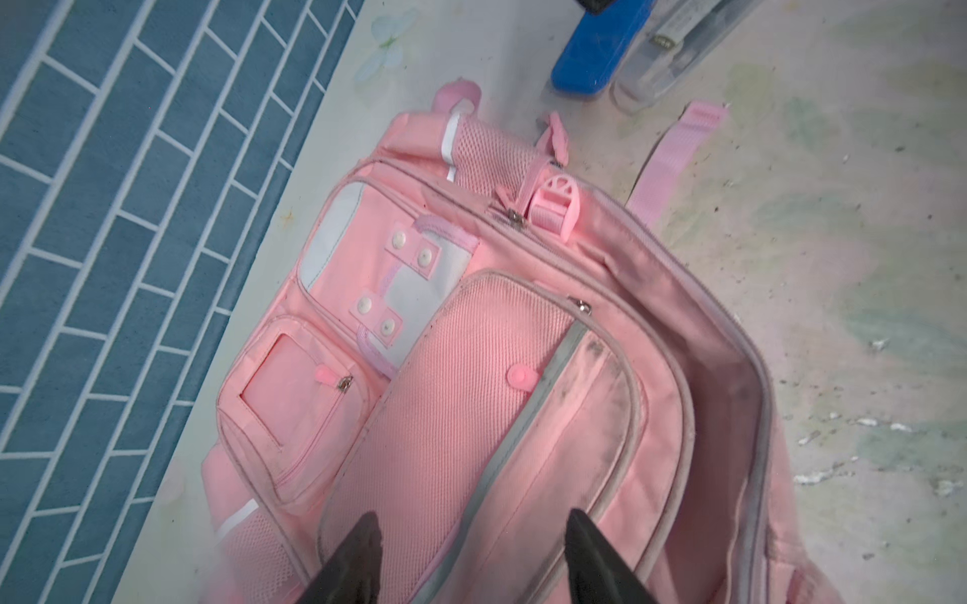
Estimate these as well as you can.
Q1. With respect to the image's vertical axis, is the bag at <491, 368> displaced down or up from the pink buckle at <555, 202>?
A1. down

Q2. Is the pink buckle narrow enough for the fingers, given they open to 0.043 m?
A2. Yes.

